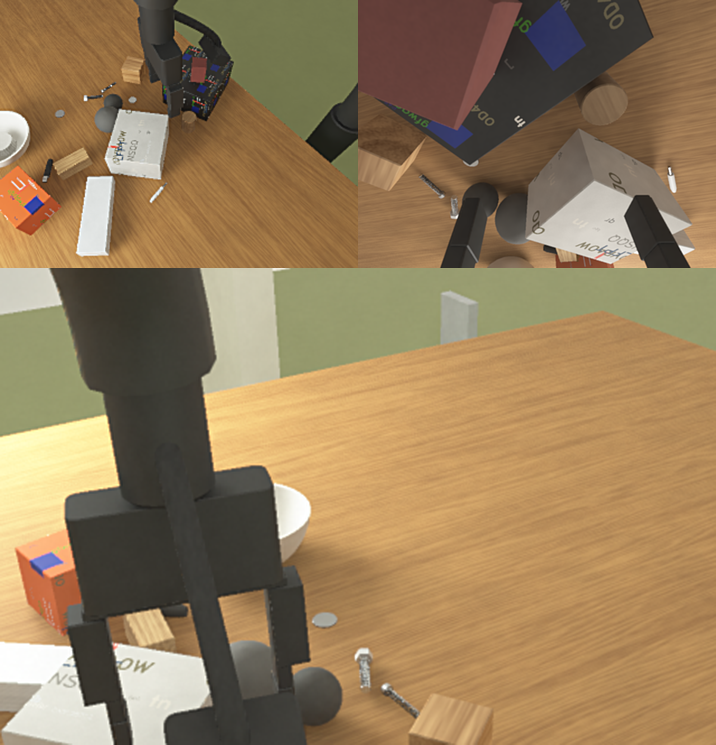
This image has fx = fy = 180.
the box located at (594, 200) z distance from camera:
14.7 cm.
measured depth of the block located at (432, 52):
3.6 cm.
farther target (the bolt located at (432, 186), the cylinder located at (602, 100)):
The bolt.
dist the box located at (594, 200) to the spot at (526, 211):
9.5 cm.
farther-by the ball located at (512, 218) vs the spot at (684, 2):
7.9 cm.
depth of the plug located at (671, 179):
22.3 cm.
